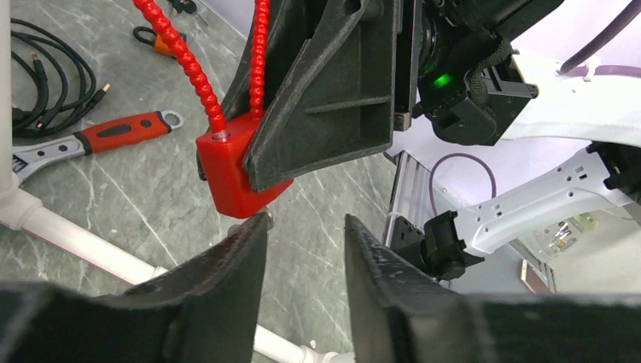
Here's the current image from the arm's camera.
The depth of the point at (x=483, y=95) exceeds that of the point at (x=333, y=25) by 0.118 m.
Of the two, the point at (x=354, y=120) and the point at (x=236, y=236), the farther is the point at (x=354, y=120).
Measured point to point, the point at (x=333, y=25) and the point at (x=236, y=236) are 0.088 m apart.
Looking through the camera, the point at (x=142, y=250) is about 0.403 m away.
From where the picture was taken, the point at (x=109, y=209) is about 0.403 m away.
